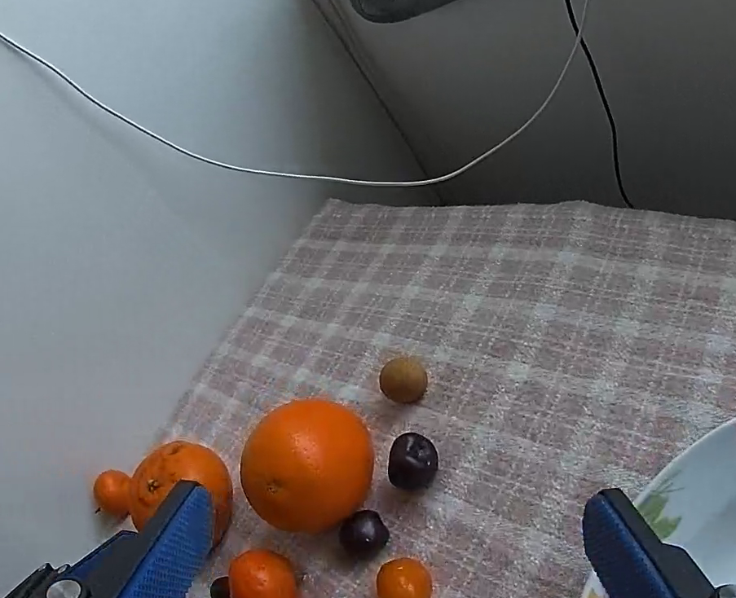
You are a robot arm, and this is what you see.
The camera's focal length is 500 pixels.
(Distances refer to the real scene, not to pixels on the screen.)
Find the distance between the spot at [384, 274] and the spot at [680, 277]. 200 millimeters
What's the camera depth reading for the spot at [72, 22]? 294 millimeters
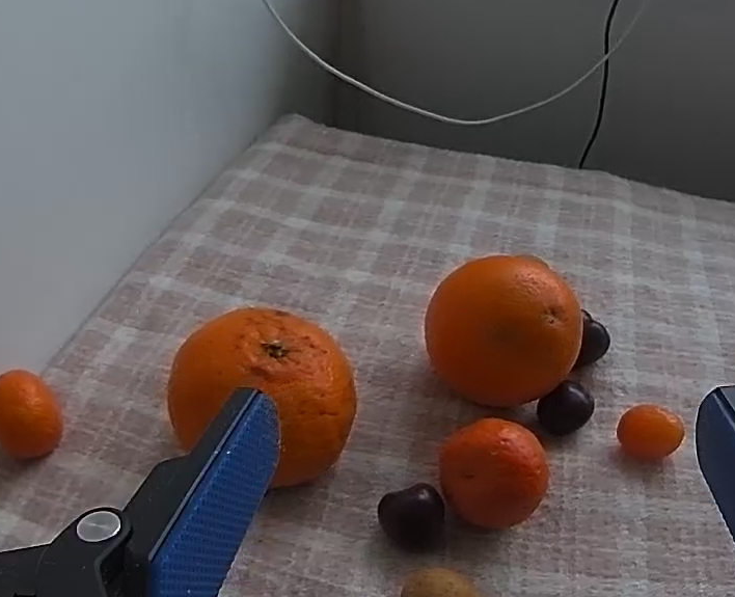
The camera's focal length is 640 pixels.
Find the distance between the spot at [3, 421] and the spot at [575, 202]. 354 millimeters
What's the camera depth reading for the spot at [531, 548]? 222 millimeters
